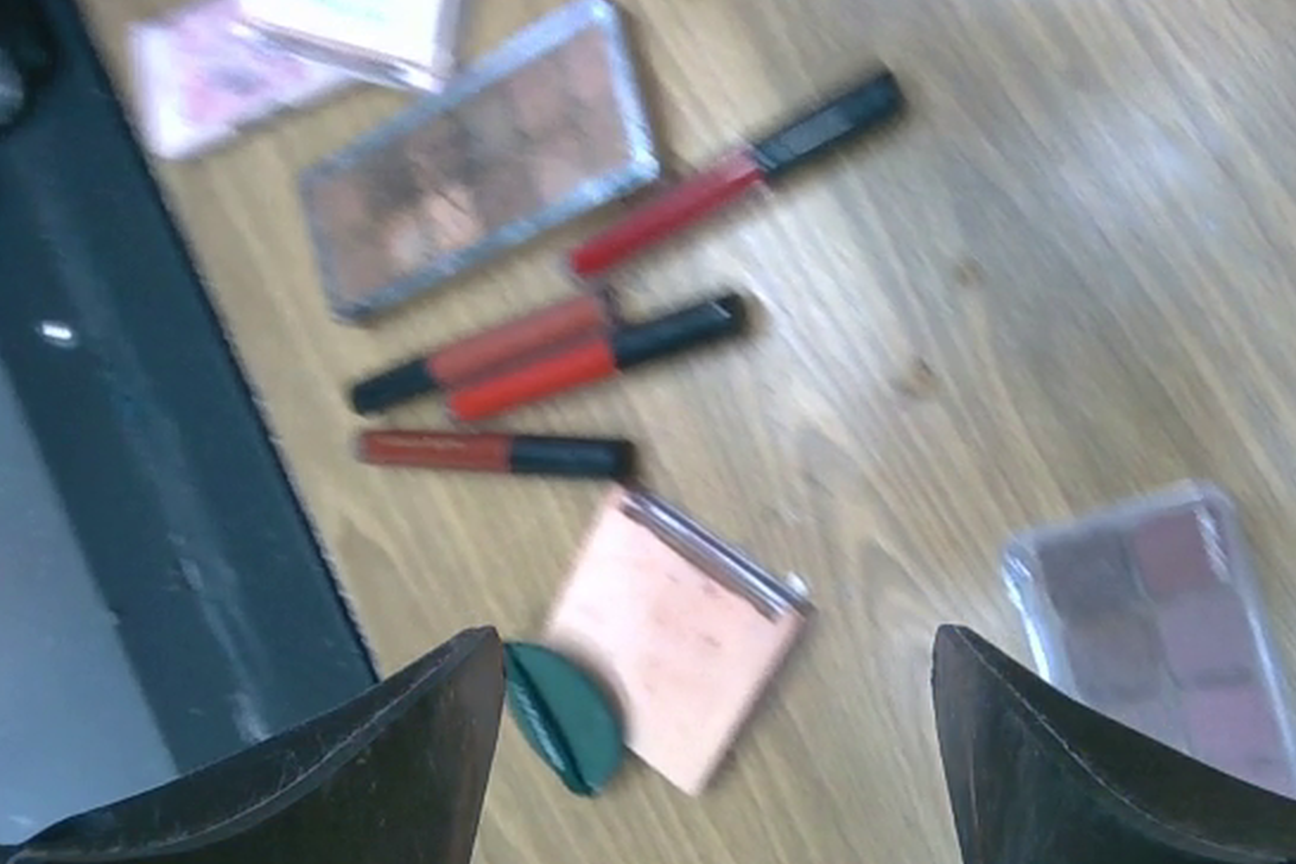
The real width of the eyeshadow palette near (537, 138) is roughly 5.2cm.
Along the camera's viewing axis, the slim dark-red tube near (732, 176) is 23.9cm out.
